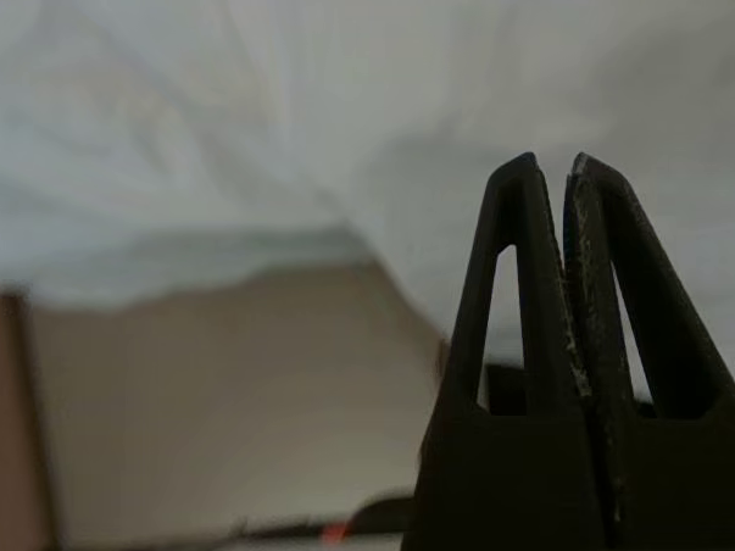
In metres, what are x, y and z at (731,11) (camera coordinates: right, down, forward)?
(0.098, -0.071, 0.196)

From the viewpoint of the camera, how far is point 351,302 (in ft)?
3.835

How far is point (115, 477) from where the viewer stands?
1.357 metres

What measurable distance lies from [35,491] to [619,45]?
132.6 centimetres

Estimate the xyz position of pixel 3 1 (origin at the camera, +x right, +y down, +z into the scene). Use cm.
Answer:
(-21.5, -16.5, 50.5)

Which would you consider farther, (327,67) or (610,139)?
(327,67)

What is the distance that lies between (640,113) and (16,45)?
0.416 meters

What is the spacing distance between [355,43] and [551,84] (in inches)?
3.36

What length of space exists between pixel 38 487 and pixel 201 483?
0.823ft

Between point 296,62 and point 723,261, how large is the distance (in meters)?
0.180

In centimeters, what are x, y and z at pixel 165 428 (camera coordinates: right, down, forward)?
(-30.6, 23.5, 132.5)

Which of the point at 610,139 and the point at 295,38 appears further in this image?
the point at 295,38

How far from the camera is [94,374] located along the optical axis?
53.48 inches

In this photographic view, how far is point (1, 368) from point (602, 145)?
126.1 centimetres

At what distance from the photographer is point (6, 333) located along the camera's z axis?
1.330m

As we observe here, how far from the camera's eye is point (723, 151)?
223mm

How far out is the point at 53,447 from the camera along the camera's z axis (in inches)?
54.70

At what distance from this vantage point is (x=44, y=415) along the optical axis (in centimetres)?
137.8

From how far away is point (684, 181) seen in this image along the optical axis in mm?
238

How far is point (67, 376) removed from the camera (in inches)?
54.08
